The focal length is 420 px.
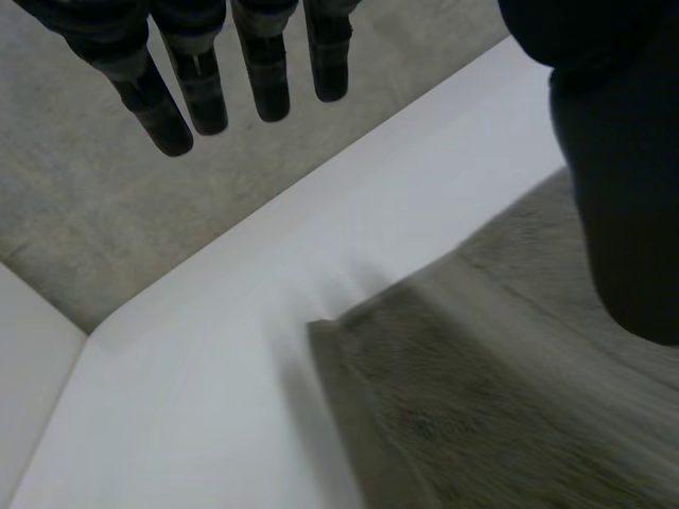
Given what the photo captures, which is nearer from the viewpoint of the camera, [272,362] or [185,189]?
[272,362]

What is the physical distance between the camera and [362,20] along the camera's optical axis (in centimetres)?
56.3

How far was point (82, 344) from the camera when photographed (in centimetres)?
55.8

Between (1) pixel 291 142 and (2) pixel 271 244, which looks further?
(1) pixel 291 142

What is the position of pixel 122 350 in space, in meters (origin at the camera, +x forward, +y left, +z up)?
(0.454, 0.239, -0.102)

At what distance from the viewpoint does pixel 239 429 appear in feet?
0.810

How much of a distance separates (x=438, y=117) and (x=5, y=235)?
562mm

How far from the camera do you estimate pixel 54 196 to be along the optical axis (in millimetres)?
526

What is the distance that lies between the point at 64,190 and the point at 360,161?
1.242 feet

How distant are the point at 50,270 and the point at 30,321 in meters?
0.082

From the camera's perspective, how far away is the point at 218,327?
370 millimetres

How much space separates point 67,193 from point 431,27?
545mm

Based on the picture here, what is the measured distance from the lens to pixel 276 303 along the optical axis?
345mm

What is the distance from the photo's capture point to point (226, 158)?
57.1cm

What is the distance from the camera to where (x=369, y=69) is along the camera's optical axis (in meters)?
0.589

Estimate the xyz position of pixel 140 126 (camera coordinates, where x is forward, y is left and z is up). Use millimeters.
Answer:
(527, 255, 168)

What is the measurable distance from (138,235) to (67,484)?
339 millimetres

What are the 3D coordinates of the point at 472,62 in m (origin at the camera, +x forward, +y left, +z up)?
(0.624, -0.199, 0.296)

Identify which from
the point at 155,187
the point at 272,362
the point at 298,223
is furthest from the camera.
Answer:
the point at 155,187

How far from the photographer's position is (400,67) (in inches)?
23.66

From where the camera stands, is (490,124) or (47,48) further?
(47,48)

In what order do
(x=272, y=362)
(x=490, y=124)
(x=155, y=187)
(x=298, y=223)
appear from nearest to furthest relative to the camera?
1. (x=272, y=362)
2. (x=490, y=124)
3. (x=298, y=223)
4. (x=155, y=187)

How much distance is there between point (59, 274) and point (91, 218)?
0.090 meters
